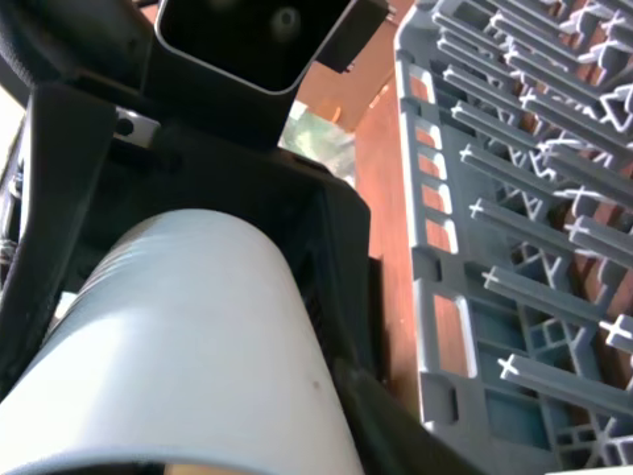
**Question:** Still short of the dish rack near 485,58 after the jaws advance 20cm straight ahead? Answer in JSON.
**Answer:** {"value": true}

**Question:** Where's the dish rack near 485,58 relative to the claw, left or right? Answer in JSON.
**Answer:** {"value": "right"}

